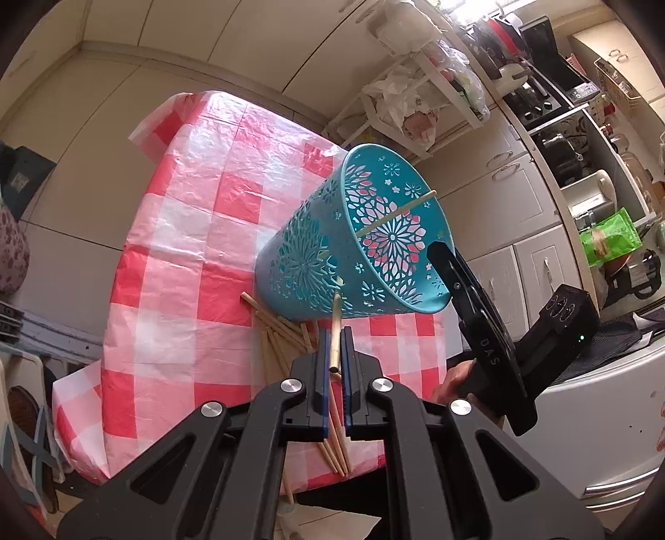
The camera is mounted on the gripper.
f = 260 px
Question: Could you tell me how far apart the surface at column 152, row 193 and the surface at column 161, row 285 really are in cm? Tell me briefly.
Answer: About 9.7 centimeters.

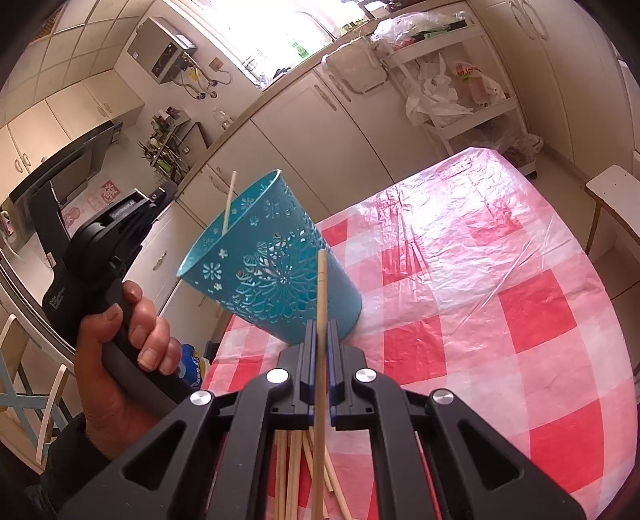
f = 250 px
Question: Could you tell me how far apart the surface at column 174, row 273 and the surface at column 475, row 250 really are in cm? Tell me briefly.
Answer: About 141.6 centimeters.

